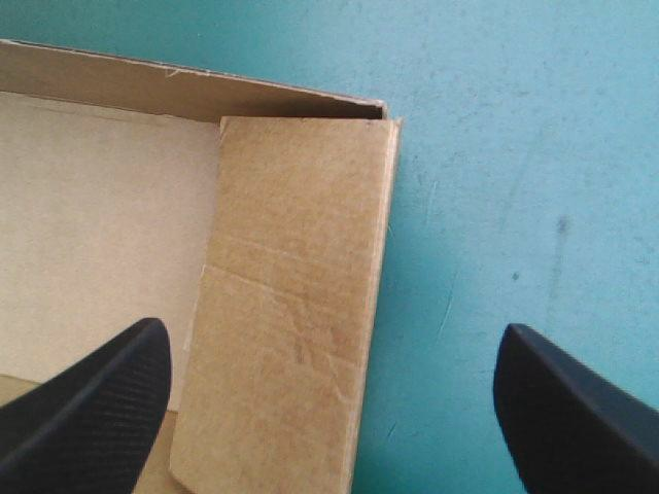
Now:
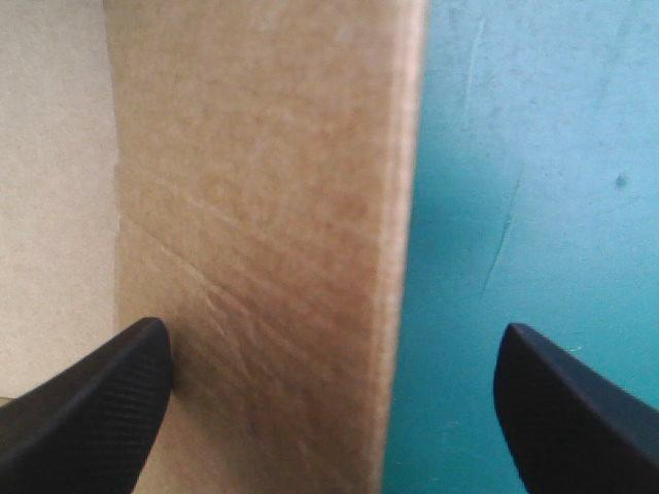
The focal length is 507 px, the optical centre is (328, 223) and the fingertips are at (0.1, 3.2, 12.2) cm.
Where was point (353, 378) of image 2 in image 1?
[358, 313]
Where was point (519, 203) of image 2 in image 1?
[457, 285]
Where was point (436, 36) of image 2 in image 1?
[409, 187]
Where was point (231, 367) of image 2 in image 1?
[286, 332]
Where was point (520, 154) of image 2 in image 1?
[457, 256]
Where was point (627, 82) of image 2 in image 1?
[515, 220]
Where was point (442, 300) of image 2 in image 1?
[410, 344]
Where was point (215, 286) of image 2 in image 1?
[281, 292]
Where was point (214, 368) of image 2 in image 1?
[274, 336]
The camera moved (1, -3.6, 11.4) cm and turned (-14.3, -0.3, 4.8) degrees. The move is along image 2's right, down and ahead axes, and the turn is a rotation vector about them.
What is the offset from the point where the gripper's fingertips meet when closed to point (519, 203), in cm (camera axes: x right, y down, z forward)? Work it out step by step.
Match in image 1: (457, 285)
Lens distortion: small
Corrected for the turn = (457, 285) rotated by (14.3, 0.3, -4.8) degrees = (460, 147)
Shift in x = 460 - 519 = -59 px
Pixels from centre = 460 - 328 = 132 px
Depth = (focal length · move right - pixels from centre · move ahead) / shift = (507 · 1 - 132 · 11.4) / (-59) = (507 - 1504.8) / (-59) = -997.8 / (-59) = 16.9 cm
Right of the camera = (x - centre x) · depth / focal length = (519 - 328) · 16.9 / 507 = 6.4 cm
Down from the camera = (y - centre y) · depth / focal length = (203 - 223) · 16.9 / 507 = -0.7 cm
From the fingertips = (right, down, depth) - fingertips = (6.4, -0.7, 16.9) - (0.1, 3.2, 12.2) = (6.3, -3.9, 4.7) cm
Would the fingertips close on that exact spot? no
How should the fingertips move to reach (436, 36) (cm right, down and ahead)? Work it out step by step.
Match in image 1: (409, 187)
Lens distortion: small, but the shift is too small to rely on once the turn is undone
Depth by eye ≈ 16.0 cm
Right of the camera = (x - centre x) · depth / focal length = (436 - 328) · 16.0 / 507 = 3.4 cm
Down from the camera = (y - centre y) · depth / focal length = (36 - 223) · 16.0 / 507 = -5.9 cm
From the fingertips = (right, down, depth) - fingertips = (3.4, -5.9, 16.0) - (0.1, 3.2, 12.2) = (3.3, -9.1, 3.8) cm
Would the fingertips close on that exact spot? no
